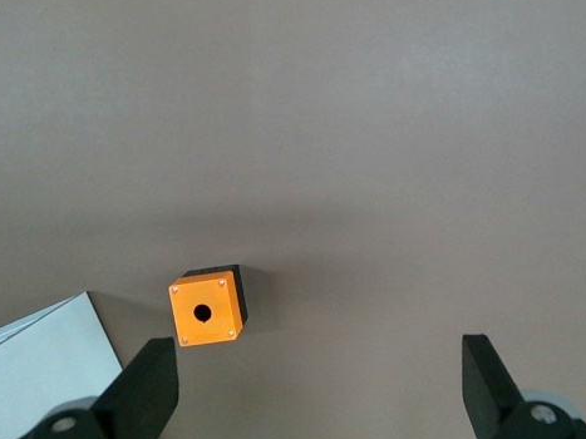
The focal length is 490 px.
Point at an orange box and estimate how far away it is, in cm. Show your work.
Location: (207, 301)
Edges: (173, 312), (244, 300)
Size in the image = sqrt((244 - 173)^2 + (312 - 300)^2) = 72 px
Real size ≈ 8.6 cm
Depth = focal length * real size / size in the image = 490 * 8.6 / 72 = 58.5 cm
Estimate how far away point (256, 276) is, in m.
0.642
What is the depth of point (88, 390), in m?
0.572
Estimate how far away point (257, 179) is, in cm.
63.0
